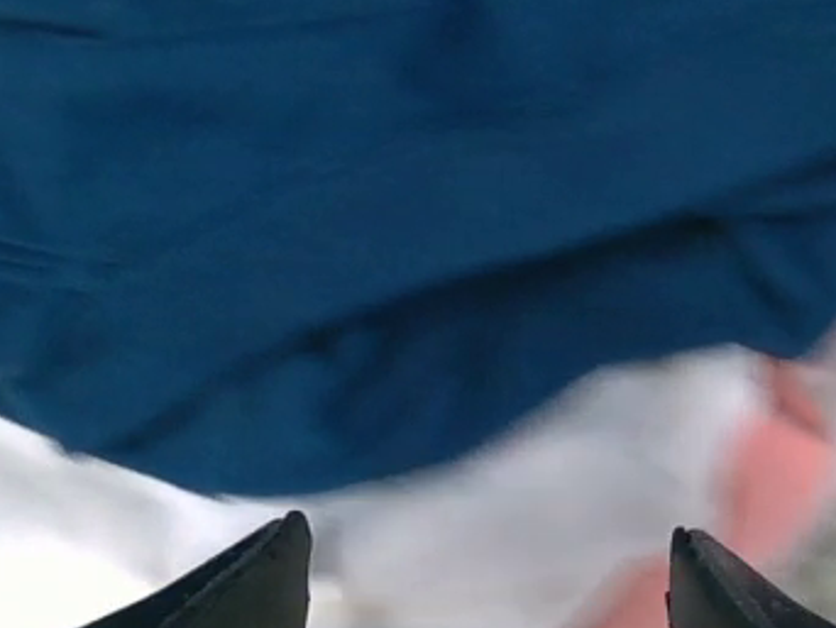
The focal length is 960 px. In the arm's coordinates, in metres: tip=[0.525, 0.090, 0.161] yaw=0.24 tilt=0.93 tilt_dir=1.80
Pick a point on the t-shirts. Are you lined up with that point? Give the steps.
T-shirts: at (455, 111)
Going straight down, the gripper lands at: (488, 540)
Gap right in the image ≈ -0.007 m
Gap up in the image ≈ 0.074 m
Image right, in the arm's axes = (cos(yaw), sin(yaw)) = (cos(0.24), sin(0.24)) = (0.971, 0.238)
Image up, in the arm's axes = (-sin(yaw), cos(yaw)) = (-0.238, 0.971)
Move = gap right × image right + gap up × image up = -0.007 × (0.971, 0.238) + 0.074 × (-0.238, 0.971) = (-0.024, 0.070) m
Goal = tip + move = (0.525, 0.090) + (-0.024, 0.070) = (0.501, 0.160) m
Length of the move = √((-0.024)² + 0.070²) = 0.074 m
Lined up (within 0.02 m)? 0.074 ≥ 0.02, so no
